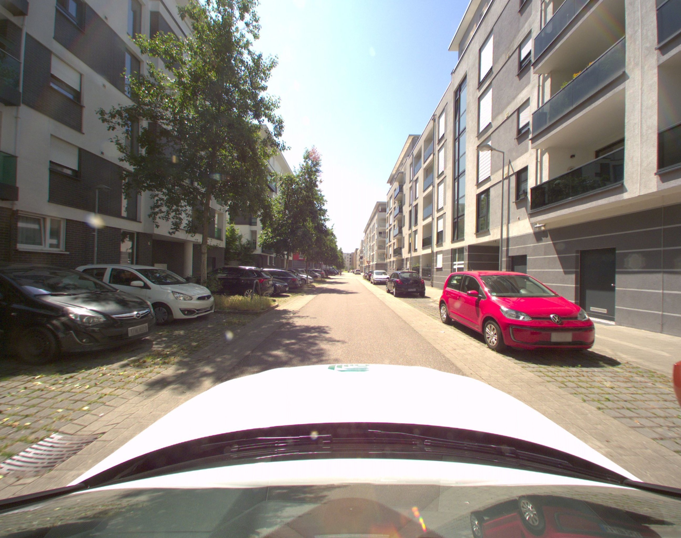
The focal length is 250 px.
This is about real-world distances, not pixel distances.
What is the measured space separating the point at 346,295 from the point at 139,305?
10800mm

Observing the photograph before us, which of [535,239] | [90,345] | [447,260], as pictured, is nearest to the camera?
[90,345]

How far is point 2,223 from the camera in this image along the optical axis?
777 centimetres

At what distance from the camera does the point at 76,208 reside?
9823 millimetres

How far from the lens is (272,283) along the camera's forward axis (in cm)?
1257

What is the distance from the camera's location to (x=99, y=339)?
4.09 m

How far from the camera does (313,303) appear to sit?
36.4 ft

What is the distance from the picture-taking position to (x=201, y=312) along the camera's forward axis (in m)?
7.03

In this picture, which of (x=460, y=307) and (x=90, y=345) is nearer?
(x=90, y=345)

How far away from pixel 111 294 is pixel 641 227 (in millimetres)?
12139

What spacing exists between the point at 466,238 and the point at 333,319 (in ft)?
39.6

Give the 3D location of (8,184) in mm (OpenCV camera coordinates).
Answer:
(-9909, -2408, 7485)

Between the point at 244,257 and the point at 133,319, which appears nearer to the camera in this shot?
the point at 133,319

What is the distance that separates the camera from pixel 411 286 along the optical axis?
13875mm

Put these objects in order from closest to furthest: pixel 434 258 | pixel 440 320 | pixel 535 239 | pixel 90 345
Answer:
pixel 90 345
pixel 440 320
pixel 535 239
pixel 434 258

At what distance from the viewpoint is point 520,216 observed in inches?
439

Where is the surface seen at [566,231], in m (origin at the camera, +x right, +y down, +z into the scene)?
(7.58, -1.21, 8.72)

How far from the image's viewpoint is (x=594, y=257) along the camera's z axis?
786cm

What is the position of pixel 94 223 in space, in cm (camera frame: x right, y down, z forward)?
(-1032, -178, 1050)

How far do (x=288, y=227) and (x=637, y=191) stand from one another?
720 inches

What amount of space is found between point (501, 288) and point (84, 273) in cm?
935

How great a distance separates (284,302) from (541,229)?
35.7 ft

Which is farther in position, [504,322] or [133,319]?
[133,319]
